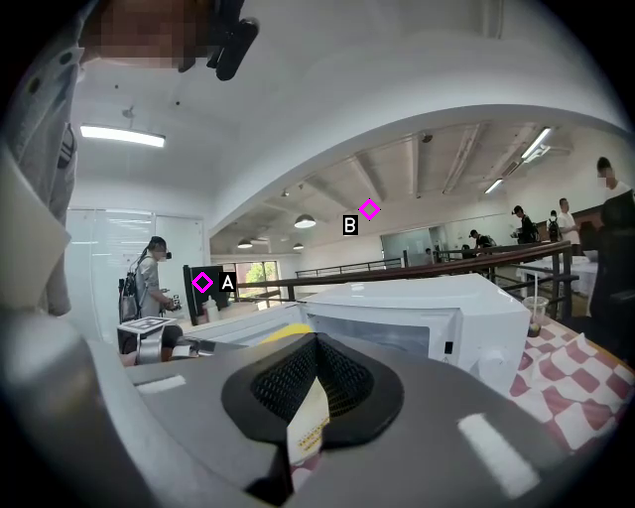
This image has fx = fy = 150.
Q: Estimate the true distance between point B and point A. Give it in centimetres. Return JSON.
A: {"answer_cm": 521}
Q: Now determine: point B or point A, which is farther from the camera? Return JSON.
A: {"answer": "point B"}
